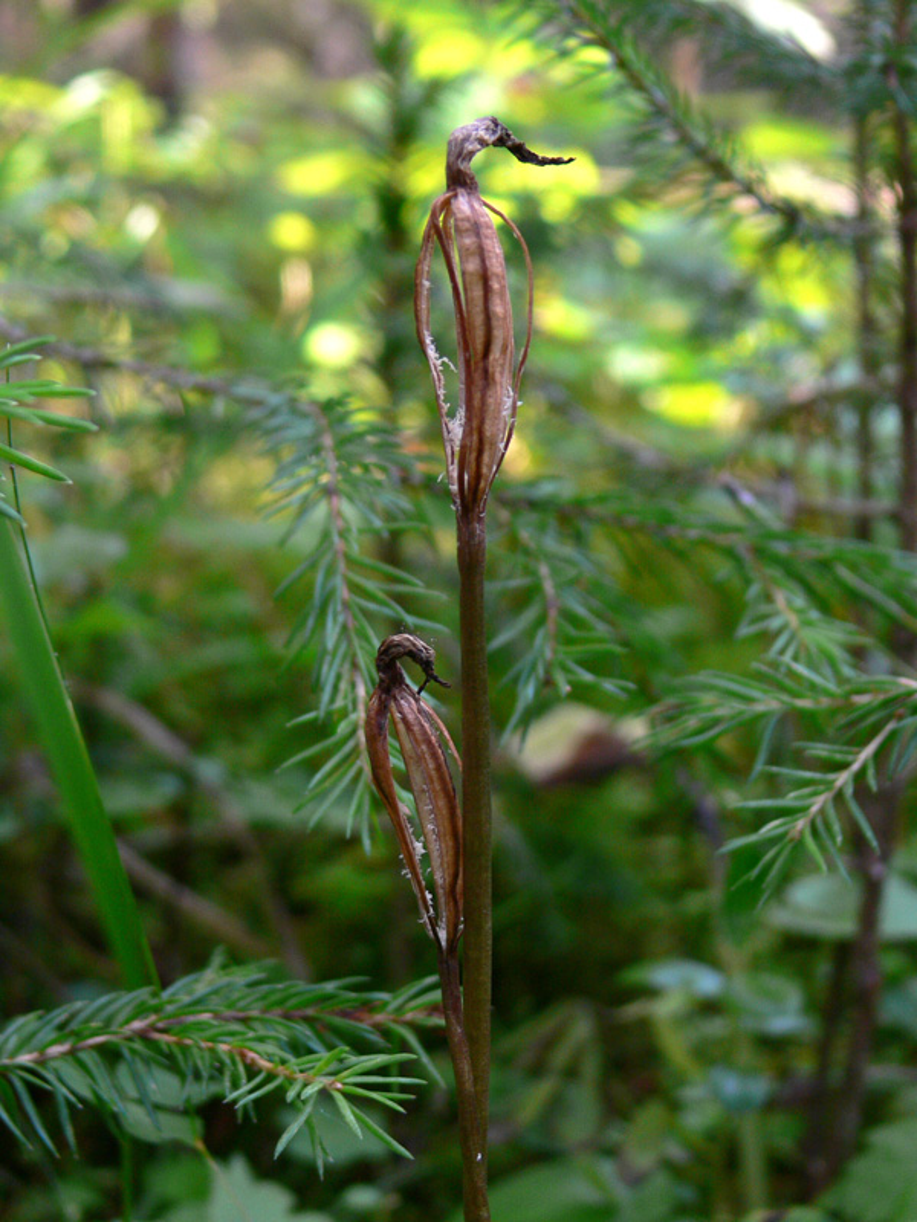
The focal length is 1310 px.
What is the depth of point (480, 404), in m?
0.130
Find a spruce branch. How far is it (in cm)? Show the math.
Pixel: (340, 573)
Opposite edges: (330, 402), (364, 836)
Apparent span = sqrt((364 - 330)^2 + (836 - 402)^2) = 435 px
Real span ≈ 6.5 cm
Distance = focal length * real span / apparent span = 1310 * 6.5 / 435 = 19.6 cm
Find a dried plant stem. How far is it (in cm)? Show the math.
Pixel: (477, 804)
Opposite edges: (468, 515), (486, 1161)
Apparent span = sqrt((486 - 468)^2 + (1161 - 515)^2) = 646 px
Real span ≈ 6.7 cm
Distance = focal length * real span / apparent span = 1310 * 6.7 / 646 = 13.6 cm
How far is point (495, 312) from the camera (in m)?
0.129
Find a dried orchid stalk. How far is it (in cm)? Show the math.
Pixel: (468, 498)
Opposite edges: (476, 124), (476, 1216)
Apparent span = 1216 - 124 = 1092 px
Real span ≈ 11.1 cm
Distance = focal length * real span / apparent span = 1310 * 11.1 / 1092 = 13.3 cm
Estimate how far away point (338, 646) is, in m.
0.180
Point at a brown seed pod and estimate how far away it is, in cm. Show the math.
Pixel: (476, 315)
Opposite edges: (473, 122), (476, 517)
Apparent span = sqrt((476 - 473)^2 + (517 - 122)^2) = 395 px
Real span ≈ 3.9 cm
Distance = focal length * real span / apparent span = 1310 * 3.9 / 395 = 12.9 cm
